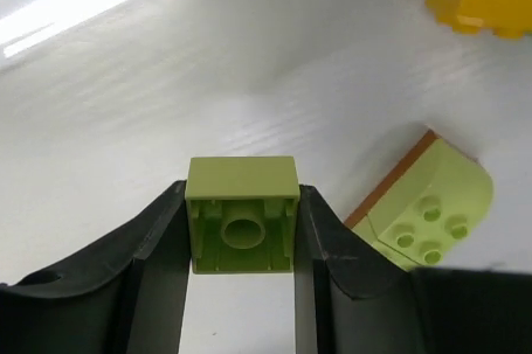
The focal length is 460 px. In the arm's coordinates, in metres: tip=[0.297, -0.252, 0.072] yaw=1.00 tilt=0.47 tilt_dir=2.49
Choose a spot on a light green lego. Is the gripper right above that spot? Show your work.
Light green lego: pixel (241, 198)
Going straight down, the gripper lands at: (237, 194)
Offset right in the picture: about 0.001 m
Offset up in the picture: about 0.009 m
Picture right, in the arm's axes = (cos(yaw), sin(yaw)) = (cos(1.00), sin(1.00)) = (0.540, 0.841)
Picture up, in the arm's axes = (-sin(yaw), cos(yaw)) = (-0.841, 0.540)
Move = offset right * picture right + offset up * picture up = 0.001 * (0.540, 0.841) + 0.009 * (-0.841, 0.540) = (-0.007, 0.006) m
New position = tip + move = (0.297, -0.252) + (-0.007, 0.006) = (0.290, -0.246) m
Length of the move = sqrt((-0.007)^2 + 0.006^2) = 0.009 m
Lined up (within 0.02 m)? 0.009 < 0.02, so yes
